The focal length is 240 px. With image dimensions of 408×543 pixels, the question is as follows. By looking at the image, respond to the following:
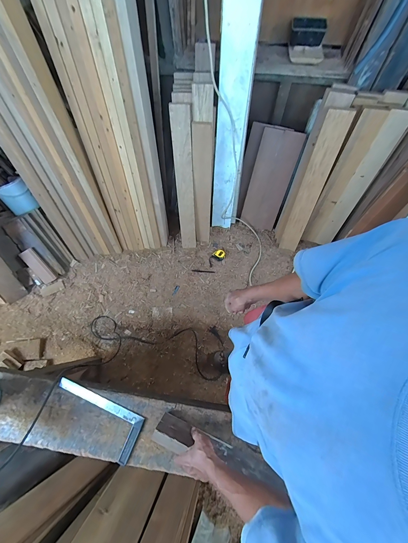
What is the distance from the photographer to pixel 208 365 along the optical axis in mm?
1346

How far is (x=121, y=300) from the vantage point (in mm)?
1486

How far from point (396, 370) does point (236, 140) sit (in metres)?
1.213

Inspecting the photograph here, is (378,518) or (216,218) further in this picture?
(216,218)

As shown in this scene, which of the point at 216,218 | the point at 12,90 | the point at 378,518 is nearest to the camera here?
the point at 378,518

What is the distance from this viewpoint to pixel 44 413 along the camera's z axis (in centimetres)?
74.5

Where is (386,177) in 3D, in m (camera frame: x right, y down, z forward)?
(0.951, -0.491, 1.232)

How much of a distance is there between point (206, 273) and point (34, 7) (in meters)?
1.254

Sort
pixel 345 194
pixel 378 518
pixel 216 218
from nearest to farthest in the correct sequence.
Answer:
pixel 378 518, pixel 345 194, pixel 216 218

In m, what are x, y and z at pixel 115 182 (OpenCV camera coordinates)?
(-0.445, -0.448, 1.190)

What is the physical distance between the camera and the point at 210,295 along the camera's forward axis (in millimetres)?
1470

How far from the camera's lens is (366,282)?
0.259 m

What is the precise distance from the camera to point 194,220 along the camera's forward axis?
1.444 m

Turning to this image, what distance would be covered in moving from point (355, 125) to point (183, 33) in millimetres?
837

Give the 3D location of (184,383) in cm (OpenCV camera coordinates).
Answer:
(-10.9, 61.9, 131.0)

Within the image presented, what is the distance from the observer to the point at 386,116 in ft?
3.352

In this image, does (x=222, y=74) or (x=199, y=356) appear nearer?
(x=222, y=74)

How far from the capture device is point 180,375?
4.349 ft

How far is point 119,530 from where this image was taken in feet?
2.535

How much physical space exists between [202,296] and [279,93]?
1.157 meters

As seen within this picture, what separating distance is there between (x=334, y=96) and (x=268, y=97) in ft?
1.141

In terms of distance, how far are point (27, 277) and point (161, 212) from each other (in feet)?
3.070

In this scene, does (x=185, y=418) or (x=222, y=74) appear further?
(x=222, y=74)
